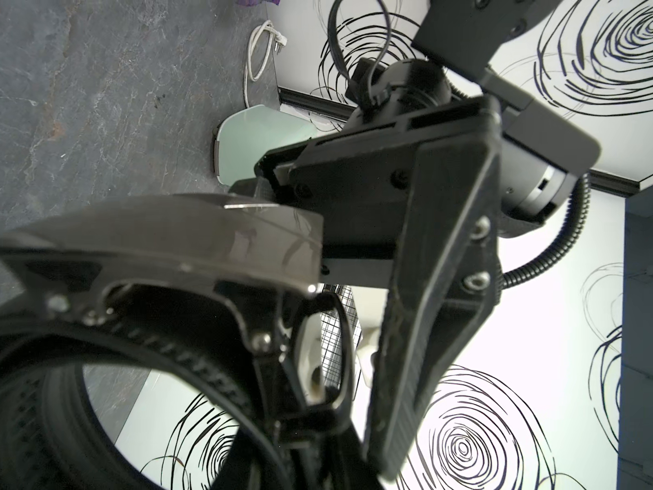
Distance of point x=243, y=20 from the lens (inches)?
Close to 21.8in.
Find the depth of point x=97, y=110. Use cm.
That's 30.4cm.
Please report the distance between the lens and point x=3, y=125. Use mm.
Somewhere near 224mm.
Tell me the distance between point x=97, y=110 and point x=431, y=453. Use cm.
Best guess: 80.8cm.
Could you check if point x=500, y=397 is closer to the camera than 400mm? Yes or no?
No.
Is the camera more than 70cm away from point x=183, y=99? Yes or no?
No.
